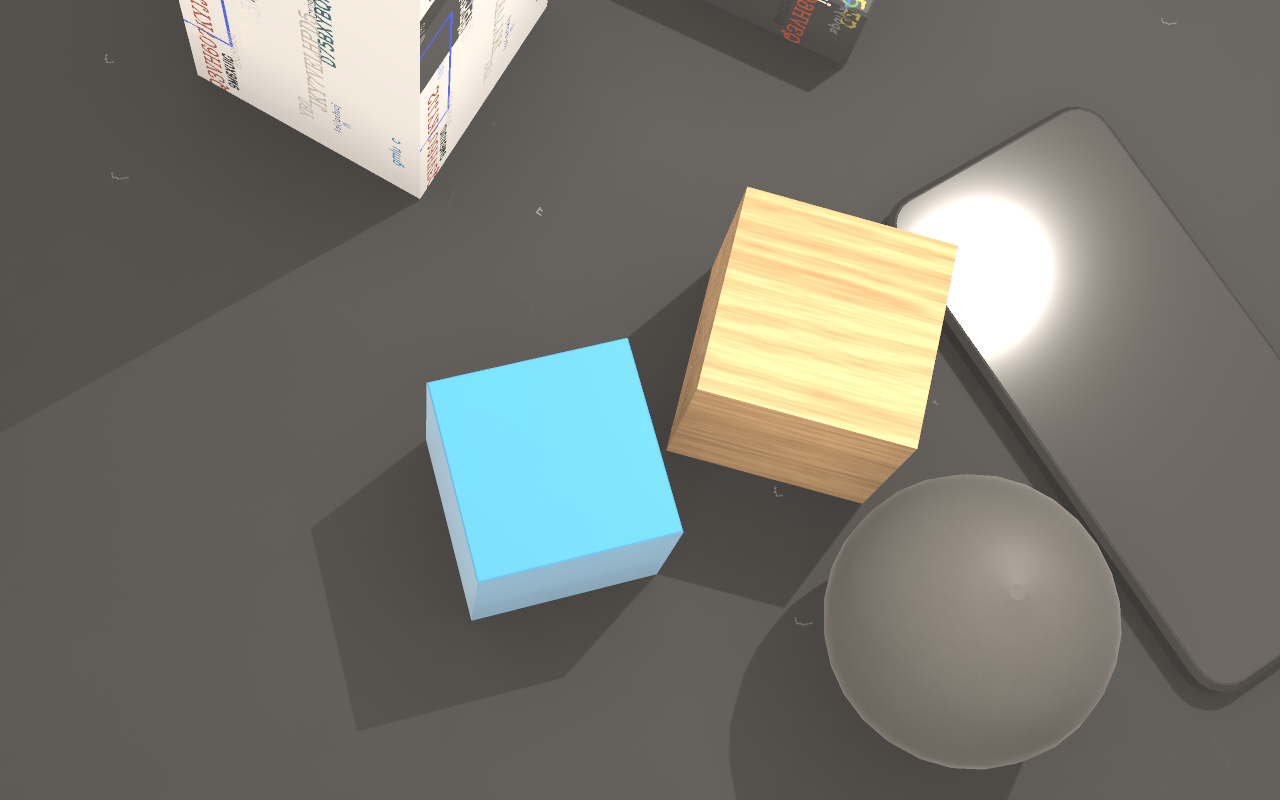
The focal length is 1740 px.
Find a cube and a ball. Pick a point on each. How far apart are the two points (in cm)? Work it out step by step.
Cube: at (814, 347), depth ≈ 39.5 cm
Ball: at (972, 621), depth ≈ 36.6 cm
Difference in the image plane ≈ 6.6 cm
Depth difference = 39.5 - 36.6 = 2.9 cm
Distance = sqrt(difference in the image plane^2 + depth difference^2) = sqrt(6.6^2 + 2.9^2) = 7.2 cm
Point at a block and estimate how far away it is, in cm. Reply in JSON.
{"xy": [550, 477], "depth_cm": 38.3}
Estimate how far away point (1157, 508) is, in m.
0.440
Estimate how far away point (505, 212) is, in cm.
45.1
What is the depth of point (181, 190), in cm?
44.2
